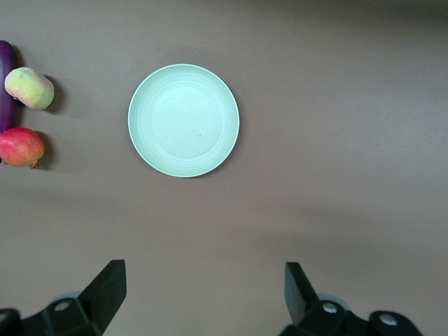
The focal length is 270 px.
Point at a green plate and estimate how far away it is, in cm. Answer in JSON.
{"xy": [183, 119], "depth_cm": 56.7}
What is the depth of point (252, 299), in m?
0.626
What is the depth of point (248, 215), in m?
0.598
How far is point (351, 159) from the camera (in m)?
0.575
